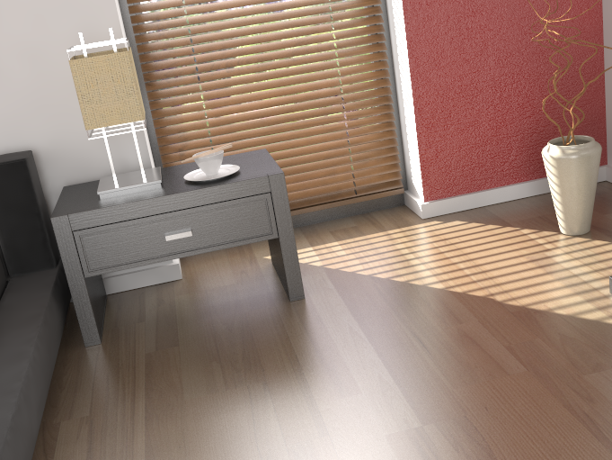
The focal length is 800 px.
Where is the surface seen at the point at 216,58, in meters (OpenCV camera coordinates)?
(-0.34, -0.64, 3.01)

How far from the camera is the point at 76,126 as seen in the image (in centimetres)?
272

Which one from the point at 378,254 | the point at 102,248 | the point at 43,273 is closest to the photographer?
the point at 102,248

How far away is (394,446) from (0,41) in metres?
1.82

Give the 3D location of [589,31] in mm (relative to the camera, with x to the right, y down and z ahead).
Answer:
(1103, -774, 3077)

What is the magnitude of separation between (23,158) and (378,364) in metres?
1.30

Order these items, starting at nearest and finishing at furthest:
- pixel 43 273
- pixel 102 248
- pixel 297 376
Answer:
1. pixel 297 376
2. pixel 102 248
3. pixel 43 273

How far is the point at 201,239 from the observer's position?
246 centimetres

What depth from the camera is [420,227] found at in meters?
3.06

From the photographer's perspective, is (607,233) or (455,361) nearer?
(455,361)

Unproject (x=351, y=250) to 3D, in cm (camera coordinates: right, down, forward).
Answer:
(17, 8, 293)

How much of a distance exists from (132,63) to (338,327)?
1001 mm

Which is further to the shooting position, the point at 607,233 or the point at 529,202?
the point at 529,202

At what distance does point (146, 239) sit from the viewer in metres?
2.43

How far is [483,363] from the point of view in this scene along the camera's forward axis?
200 centimetres

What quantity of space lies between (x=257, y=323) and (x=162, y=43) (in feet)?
3.85

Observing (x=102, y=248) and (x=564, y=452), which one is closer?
(x=564, y=452)

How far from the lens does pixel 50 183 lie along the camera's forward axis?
2.76m

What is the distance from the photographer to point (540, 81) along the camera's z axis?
3.10 m

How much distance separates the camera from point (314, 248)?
302 cm

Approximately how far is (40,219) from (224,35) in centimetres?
97

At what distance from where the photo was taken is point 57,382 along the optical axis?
2283 millimetres

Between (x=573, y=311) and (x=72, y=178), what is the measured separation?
1.70m
